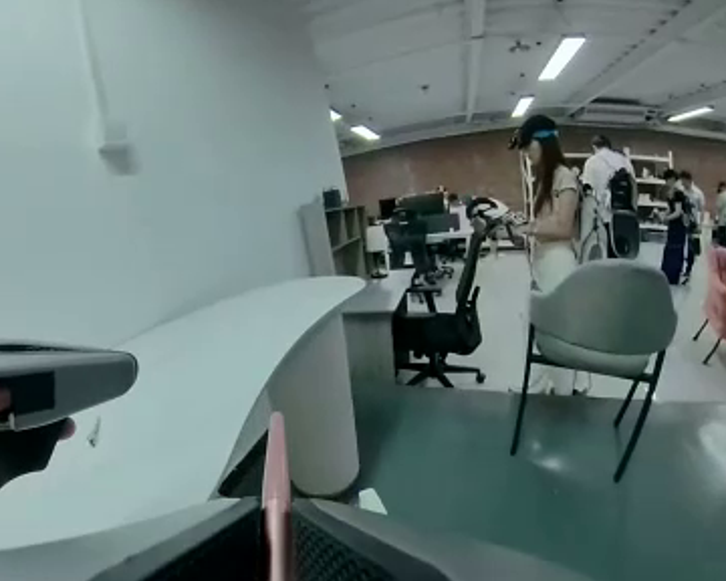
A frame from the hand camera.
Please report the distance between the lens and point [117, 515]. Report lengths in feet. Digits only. 0.6
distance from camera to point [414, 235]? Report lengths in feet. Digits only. 12.1
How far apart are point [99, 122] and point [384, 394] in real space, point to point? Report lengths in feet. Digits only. 5.4
